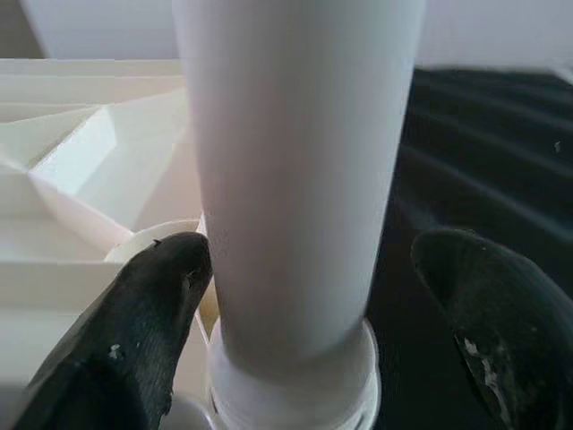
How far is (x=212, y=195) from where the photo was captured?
64 mm

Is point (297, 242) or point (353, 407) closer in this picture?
point (297, 242)

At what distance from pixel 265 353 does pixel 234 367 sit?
0.040 ft

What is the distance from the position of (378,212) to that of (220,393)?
59 millimetres

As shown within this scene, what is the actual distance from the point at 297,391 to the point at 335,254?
0.035m

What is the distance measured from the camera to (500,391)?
0.219 ft

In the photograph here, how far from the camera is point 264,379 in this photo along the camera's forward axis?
80 millimetres

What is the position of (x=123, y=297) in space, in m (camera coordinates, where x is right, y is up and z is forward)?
(-0.030, -0.016, 0.066)

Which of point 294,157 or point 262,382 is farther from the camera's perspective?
point 262,382

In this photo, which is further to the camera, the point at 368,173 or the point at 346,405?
the point at 346,405

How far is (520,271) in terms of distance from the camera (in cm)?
7.0

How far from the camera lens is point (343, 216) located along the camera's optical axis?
6.1 cm

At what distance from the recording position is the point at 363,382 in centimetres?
8.6

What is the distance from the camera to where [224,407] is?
3.47 inches

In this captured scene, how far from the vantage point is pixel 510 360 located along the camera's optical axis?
6.3 centimetres

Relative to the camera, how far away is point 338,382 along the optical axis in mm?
81

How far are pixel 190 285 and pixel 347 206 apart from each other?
0.041m

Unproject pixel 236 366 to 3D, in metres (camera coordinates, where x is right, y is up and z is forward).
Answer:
(-0.012, -0.036, 0.084)

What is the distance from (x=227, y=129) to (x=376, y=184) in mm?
27

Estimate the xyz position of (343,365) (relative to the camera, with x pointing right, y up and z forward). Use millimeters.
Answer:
(13, -35, 81)

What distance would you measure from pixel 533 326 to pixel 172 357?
6.6 cm
